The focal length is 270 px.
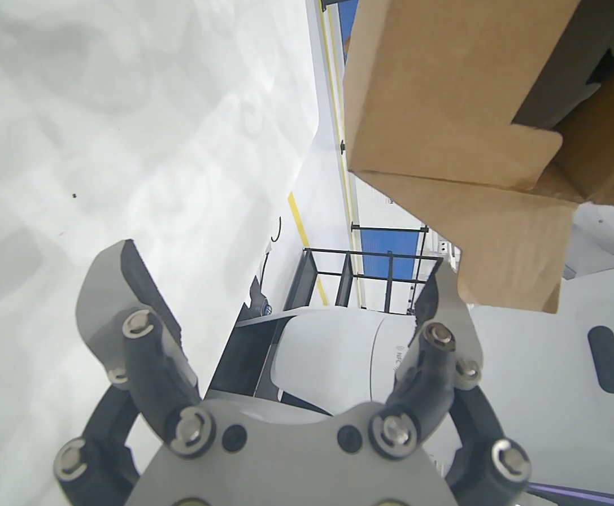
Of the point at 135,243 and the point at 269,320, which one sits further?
the point at 269,320

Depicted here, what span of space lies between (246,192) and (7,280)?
9.93 inches

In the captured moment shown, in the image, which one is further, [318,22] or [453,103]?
[318,22]

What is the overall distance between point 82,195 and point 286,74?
383 millimetres

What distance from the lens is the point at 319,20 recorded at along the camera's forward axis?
236.0 cm

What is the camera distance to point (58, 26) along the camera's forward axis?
0.405 feet

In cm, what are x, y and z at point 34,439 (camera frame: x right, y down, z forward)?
(-15.1, 10.3, 13.1)

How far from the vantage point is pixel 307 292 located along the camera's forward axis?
7.676 ft

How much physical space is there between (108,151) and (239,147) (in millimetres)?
171

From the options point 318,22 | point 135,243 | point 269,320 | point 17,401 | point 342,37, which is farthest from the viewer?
point 342,37

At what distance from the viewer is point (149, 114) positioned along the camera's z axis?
190 millimetres

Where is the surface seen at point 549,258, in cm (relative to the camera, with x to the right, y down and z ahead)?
(8.3, 0.2, 9.1)

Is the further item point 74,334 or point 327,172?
point 327,172

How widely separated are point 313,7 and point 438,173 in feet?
9.812

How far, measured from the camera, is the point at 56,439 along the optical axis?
0.467ft

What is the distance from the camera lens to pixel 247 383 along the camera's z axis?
64.4cm

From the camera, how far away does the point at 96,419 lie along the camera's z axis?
0.072m

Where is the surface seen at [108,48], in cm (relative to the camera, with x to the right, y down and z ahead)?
(-12.4, -12.8, 15.3)

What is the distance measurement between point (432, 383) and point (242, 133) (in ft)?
1.059

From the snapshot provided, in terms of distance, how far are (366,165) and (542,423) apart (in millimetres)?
354

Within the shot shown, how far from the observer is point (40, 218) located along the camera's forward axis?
0.131 m

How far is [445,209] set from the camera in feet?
0.287

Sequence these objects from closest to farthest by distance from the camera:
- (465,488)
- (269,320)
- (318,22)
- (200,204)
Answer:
(465,488) → (200,204) → (269,320) → (318,22)
